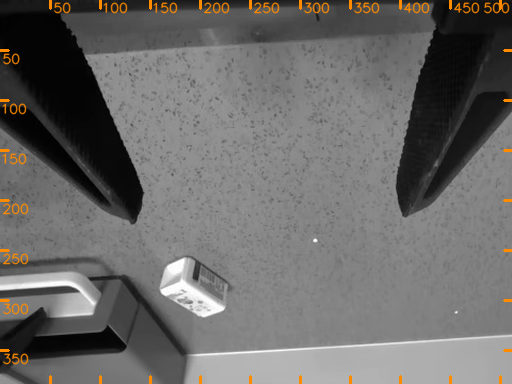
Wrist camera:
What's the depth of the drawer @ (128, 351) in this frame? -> 0.475 meters.
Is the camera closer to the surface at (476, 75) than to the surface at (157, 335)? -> Yes.
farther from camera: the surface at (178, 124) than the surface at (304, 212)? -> No.
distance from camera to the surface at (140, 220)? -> 0.400 meters.
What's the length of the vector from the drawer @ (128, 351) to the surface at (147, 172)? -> 0.270 meters.
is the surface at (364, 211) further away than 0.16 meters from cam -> Yes.
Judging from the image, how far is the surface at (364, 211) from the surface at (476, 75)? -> 0.322 meters.
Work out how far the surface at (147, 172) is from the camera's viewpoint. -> 0.350 meters.
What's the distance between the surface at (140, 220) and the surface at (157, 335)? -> 0.244 meters.
